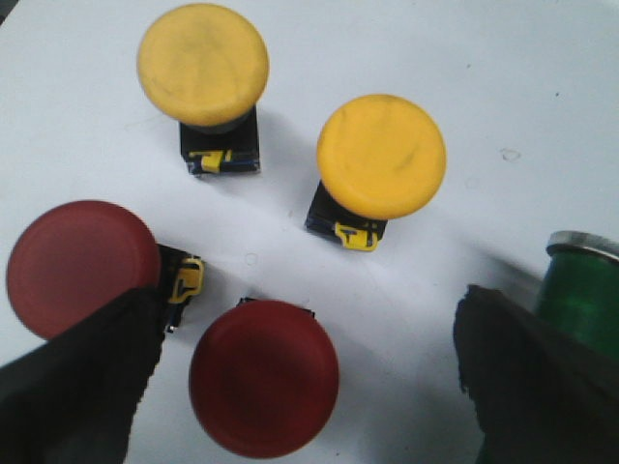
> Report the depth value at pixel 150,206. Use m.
~0.202 metres.
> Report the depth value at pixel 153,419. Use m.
~0.186 metres.
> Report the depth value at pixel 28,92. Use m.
~0.208 metres.
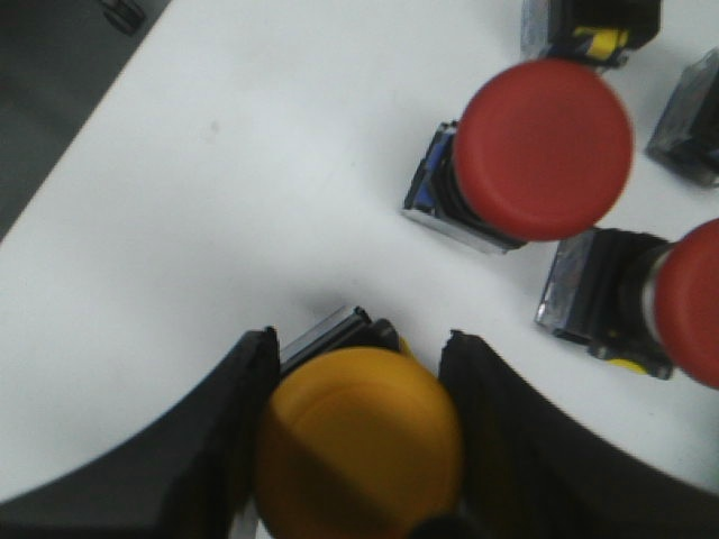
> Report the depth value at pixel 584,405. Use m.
~0.190 metres.
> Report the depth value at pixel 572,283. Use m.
~0.170 metres.
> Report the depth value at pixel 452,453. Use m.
~0.102 metres.
